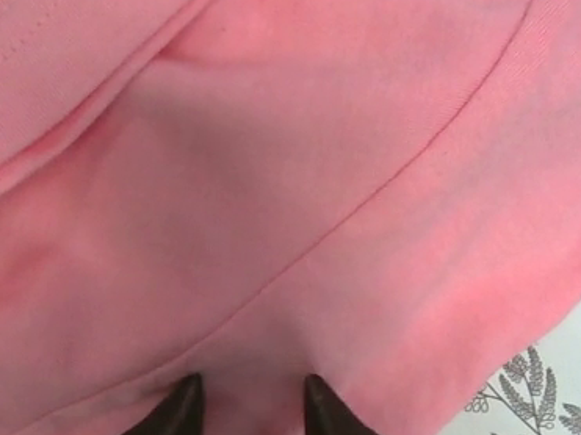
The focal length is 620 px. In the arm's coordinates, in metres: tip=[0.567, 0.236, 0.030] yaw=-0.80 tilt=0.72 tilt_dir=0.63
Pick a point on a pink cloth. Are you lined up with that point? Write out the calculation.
Pink cloth: pixel (77, 168)
Spot straight below the gripper: (251, 388)
Error right in the image ≈ -0.038 m
Error up in the image ≈ 0.050 m
Image right, in the arm's axes = (cos(yaw), sin(yaw)) = (cos(-0.80), sin(-0.80)) = (0.697, -0.717)
Image up, in the arm's axes = (-sin(yaw), cos(yaw)) = (0.717, 0.697)
Move = error right × image right + error up × image up = -0.038 × (0.697, -0.717) + 0.050 × (0.717, 0.697) = (0.009, 0.062) m
Goal = tip + move = (0.567, 0.236) + (0.009, 0.062) = (0.576, 0.298) m
Distance to move = √(0.009² + 0.062²) = 0.063 m
Lined up (within 0.02 m)? 0.063 ≥ 0.02, so no
